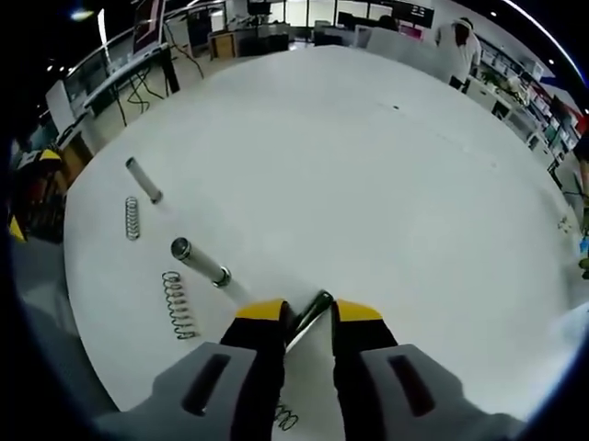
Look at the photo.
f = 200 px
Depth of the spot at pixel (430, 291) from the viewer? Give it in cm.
It's about 12.5 cm away.
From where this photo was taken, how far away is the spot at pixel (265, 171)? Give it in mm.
189 mm or so.
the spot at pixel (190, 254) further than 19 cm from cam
No.
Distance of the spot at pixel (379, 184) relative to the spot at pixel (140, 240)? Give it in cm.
Somewhere around 25.0 cm.
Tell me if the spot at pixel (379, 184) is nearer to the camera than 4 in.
No.
